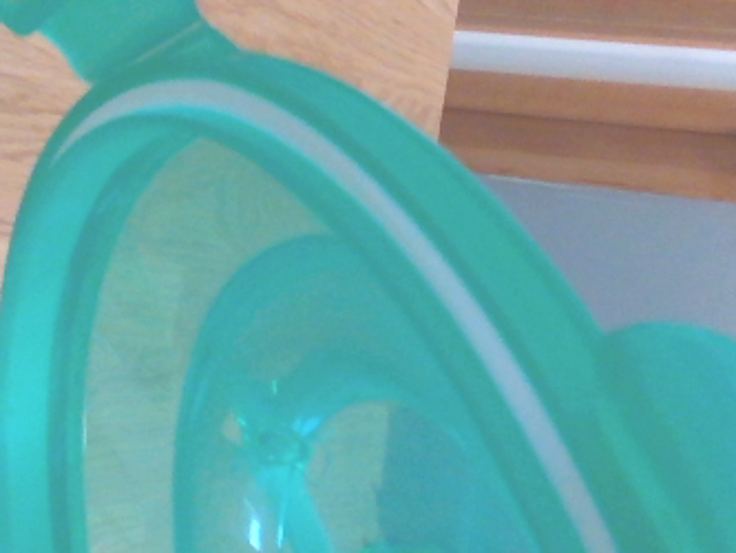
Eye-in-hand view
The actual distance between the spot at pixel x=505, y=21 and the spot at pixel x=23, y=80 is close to 1.9 m.
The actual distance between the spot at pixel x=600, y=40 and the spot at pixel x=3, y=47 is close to 1.9 m.
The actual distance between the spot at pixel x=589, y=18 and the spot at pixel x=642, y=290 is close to 0.5 m.
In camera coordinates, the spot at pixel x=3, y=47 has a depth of 0.5 m.
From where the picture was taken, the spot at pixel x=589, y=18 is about 2.2 m away.
